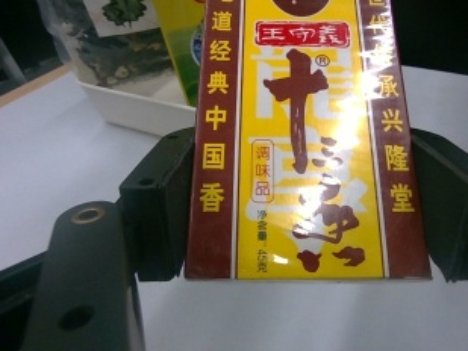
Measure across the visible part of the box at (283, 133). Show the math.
True size: about 5.2 cm
Edge pixels: (197, 133), (409, 133)
Size in the image = 409 - 197 = 212 px
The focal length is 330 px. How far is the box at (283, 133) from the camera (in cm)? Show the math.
Depth = focal length * true size / size in the image = 330 * 5.2 / 212 = 8.1 cm
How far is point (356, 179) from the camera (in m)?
0.08
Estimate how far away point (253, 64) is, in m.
0.09
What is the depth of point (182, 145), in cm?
7.8
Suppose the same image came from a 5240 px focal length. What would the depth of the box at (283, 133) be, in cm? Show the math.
Depth = focal length * true size / size in the image = 5240 * 5.2 / 212 = 128.5 cm
